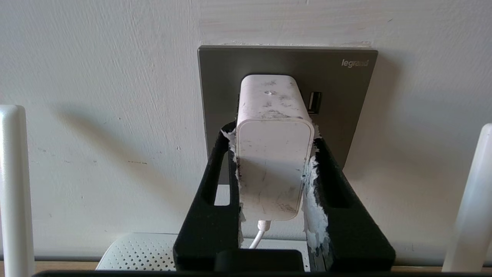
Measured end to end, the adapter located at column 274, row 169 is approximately 3in.
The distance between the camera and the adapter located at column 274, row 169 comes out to 4in.
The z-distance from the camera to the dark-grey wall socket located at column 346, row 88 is 5in.
